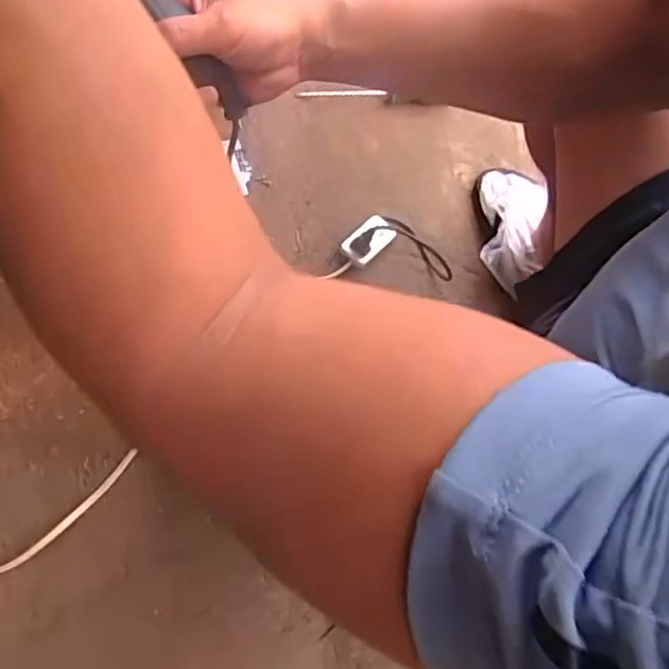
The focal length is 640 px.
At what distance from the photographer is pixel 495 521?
155 millimetres

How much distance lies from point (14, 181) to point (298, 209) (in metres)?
0.803

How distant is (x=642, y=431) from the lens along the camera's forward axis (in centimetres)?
16.0

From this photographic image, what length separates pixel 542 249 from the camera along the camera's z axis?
0.845 meters

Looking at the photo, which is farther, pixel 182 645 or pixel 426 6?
pixel 182 645

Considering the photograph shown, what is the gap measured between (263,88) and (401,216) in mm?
561

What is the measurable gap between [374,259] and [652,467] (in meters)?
0.794

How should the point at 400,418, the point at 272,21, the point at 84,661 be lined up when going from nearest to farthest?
the point at 400,418, the point at 272,21, the point at 84,661

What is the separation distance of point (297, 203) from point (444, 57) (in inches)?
20.89

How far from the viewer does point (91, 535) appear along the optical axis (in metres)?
0.723

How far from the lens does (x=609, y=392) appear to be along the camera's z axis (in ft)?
0.579

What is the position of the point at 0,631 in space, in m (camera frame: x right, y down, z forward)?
(-0.369, 0.324, 0.674)

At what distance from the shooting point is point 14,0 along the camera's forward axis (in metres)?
0.160

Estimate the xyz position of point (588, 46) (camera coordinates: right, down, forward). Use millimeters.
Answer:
(156, -185, 429)

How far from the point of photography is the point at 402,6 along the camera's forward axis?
42.4cm

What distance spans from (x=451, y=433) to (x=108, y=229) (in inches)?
4.37

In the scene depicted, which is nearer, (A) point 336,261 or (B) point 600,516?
(B) point 600,516

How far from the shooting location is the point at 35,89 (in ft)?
0.546

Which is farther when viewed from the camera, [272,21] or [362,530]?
[272,21]

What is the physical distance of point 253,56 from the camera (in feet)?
1.371

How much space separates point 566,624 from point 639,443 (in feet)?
0.140

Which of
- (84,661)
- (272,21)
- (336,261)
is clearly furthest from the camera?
(336,261)

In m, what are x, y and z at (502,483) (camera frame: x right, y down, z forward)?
(0.036, 0.033, 0.158)
